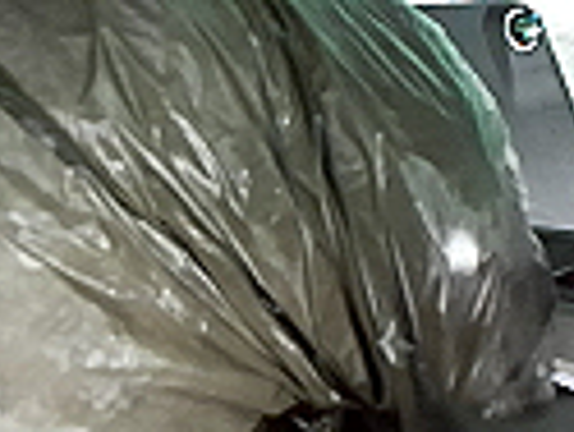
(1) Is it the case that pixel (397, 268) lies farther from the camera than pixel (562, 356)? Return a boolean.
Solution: false
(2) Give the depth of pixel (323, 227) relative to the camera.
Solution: approximately 12.7 cm
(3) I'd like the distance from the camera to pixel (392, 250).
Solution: approximately 12.7 cm
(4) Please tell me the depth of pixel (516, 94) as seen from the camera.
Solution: approximately 51.7 cm
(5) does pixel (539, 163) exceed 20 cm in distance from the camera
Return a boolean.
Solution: true
